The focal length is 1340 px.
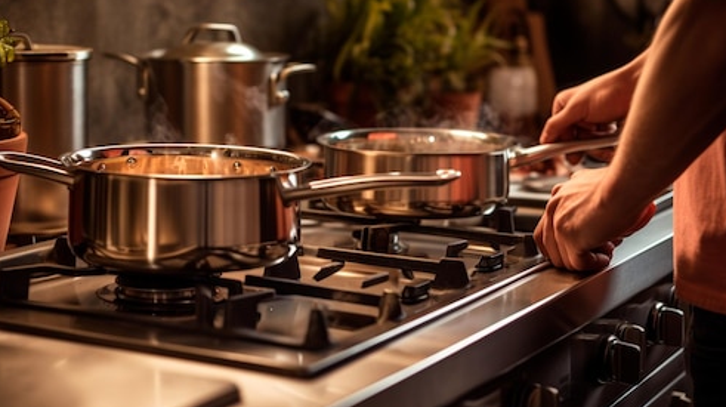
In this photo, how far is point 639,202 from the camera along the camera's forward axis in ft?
4.19

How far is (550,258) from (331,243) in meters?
0.30

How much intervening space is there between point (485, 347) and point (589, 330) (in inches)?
12.1

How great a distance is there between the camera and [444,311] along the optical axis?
1236 millimetres

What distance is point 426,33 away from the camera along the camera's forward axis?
2489 mm

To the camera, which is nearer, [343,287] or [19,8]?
[343,287]

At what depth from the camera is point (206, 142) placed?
1862mm

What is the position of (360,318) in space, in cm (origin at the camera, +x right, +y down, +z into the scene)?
(0, 11, 126)

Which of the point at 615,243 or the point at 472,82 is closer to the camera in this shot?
the point at 615,243

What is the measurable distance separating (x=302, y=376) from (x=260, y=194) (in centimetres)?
24

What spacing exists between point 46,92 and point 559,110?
0.62 m

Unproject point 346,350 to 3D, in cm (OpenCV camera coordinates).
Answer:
(-1, 12, 107)

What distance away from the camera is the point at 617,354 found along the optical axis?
1.45 metres

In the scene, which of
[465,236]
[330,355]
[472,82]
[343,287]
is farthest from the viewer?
[472,82]

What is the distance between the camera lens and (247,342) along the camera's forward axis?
43.7 inches

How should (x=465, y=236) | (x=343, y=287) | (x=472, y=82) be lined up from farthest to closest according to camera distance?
1. (x=472, y=82)
2. (x=465, y=236)
3. (x=343, y=287)

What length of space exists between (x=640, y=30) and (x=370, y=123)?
36.1 inches

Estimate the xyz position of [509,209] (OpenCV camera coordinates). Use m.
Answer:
(0.18, 0.01, 1.70)

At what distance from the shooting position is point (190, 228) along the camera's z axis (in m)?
1.17

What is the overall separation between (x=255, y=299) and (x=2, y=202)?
36 centimetres

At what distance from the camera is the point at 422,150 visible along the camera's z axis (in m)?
1.76

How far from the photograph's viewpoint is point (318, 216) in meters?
1.69

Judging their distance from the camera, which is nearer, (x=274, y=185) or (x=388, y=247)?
(x=274, y=185)
